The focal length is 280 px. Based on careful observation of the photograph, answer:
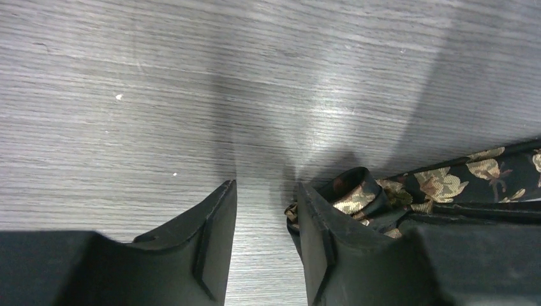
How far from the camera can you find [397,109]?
0.15 m

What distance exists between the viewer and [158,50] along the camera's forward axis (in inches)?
4.46

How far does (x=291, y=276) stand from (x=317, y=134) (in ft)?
0.37

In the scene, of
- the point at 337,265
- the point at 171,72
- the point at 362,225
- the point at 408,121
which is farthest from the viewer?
the point at 408,121

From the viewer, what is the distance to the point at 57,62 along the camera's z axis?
10.9 centimetres

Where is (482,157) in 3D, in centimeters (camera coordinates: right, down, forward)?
(13.1, 0.2, 16.8)

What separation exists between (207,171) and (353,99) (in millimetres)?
84

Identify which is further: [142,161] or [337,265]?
[142,161]

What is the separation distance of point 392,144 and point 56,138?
170mm

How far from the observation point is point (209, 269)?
8.1cm

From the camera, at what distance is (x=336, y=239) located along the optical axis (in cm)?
7.0

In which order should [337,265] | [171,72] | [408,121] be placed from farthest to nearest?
[408,121] → [171,72] → [337,265]

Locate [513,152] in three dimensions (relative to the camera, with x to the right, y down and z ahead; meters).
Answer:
(0.150, -0.002, 0.168)

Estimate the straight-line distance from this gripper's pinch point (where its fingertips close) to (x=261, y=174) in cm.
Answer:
0.8

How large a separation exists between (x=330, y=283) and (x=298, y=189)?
81 mm

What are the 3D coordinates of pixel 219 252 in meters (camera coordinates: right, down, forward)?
(-0.018, 0.034, 0.095)

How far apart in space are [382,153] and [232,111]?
90mm

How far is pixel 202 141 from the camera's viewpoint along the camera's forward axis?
0.14 meters

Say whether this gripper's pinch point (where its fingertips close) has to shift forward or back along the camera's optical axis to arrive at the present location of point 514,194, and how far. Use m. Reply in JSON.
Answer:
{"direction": "forward", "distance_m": 0.022}

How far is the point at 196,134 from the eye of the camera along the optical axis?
5.29 inches

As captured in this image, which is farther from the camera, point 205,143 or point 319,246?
point 205,143

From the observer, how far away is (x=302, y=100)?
0.444 ft

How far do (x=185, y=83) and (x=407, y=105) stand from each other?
0.11 m

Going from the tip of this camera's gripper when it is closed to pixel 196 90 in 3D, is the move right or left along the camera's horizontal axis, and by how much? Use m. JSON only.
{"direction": "left", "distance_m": 0.031}

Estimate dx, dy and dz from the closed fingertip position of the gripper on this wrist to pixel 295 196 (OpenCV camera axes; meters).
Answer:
(0.017, 0.007, 0.014)

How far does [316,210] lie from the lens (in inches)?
3.87
